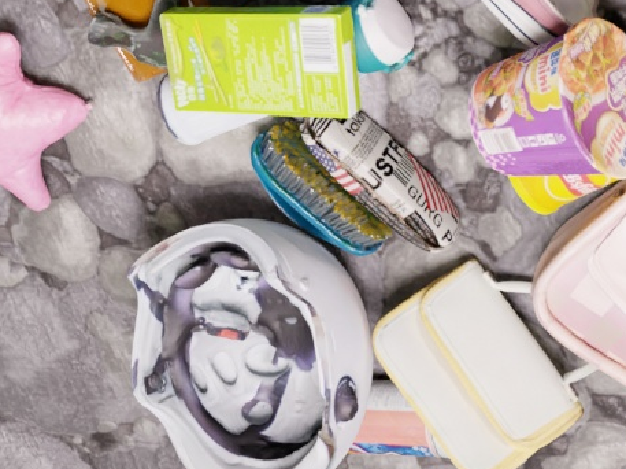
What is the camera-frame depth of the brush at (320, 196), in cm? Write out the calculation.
Opposite edges: (259, 134), (367, 254)
Actual span parallel to the image plane ≈ 14.1 cm
Span in pixels = √((367 − 259)² + (254 − 134)²) = 161 px
Focal length ≈ 1260 px
Depth = focal length × actual span ÷ span in pixels = 1260 × 14.1 ÷ 161 = 110.3 cm
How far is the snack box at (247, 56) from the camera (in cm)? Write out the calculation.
Opposite edges: (166, 65), (356, 63)
Actual span parallel to the image plane ≈ 14.9 cm
Span in pixels = √((356 − 166)² + (65 − 63)²) = 190 px
Depth = focal length × actual span ÷ span in pixels = 1260 × 14.9 ÷ 190 = 98.8 cm
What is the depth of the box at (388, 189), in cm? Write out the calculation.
Opposite edges: (304, 117), (448, 246)
Actual span parallel to the image plane ≈ 16.1 cm
Span in pixels = √((448 − 304)² + (246 − 117)²) = 193 px
Depth = focal length × actual span ÷ span in pixels = 1260 × 16.1 ÷ 193 = 105.1 cm
